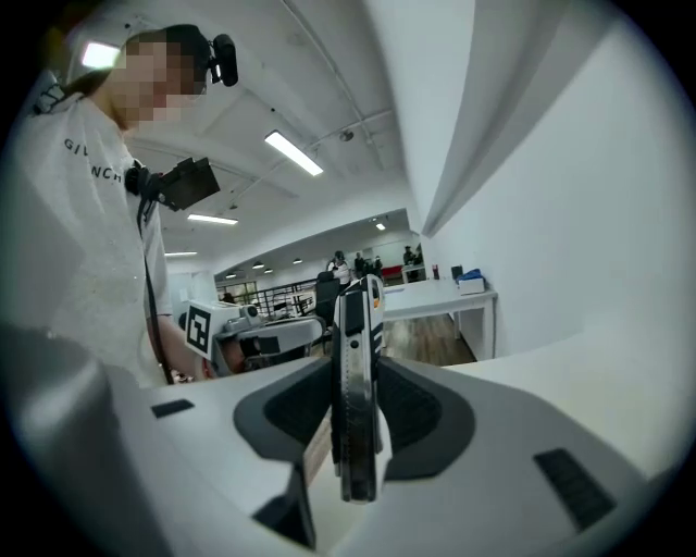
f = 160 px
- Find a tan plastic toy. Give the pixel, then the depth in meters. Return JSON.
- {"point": null, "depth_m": null}
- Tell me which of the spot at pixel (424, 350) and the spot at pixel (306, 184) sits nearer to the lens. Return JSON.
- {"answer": "spot at pixel (424, 350)"}
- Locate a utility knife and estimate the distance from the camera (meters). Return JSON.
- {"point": [356, 380], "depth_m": 0.1}
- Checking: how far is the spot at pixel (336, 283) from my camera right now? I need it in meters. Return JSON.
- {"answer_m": 2.4}
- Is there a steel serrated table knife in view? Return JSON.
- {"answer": false}
